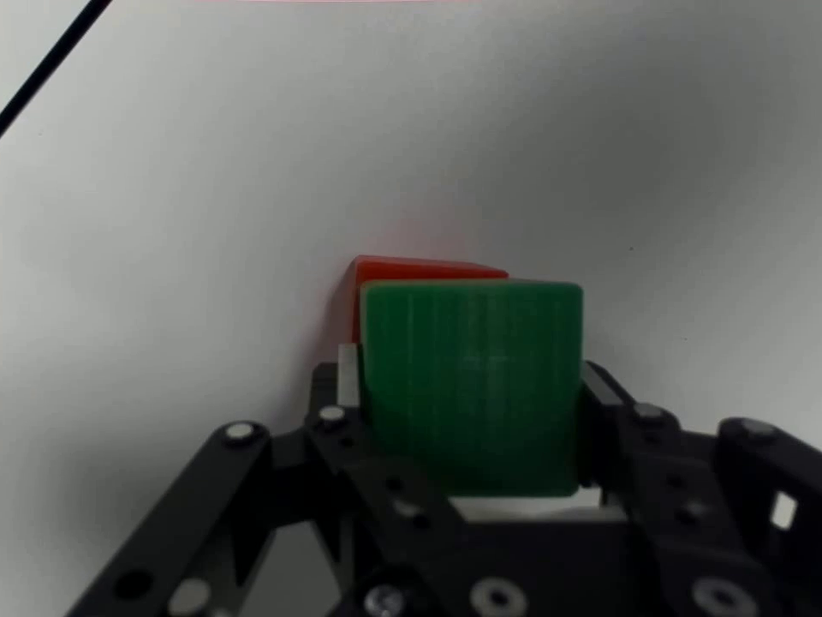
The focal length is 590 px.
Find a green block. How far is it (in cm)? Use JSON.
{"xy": [468, 341], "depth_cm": 13.7}
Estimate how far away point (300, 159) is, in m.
0.232
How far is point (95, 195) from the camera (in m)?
0.236
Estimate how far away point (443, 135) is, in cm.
23.0
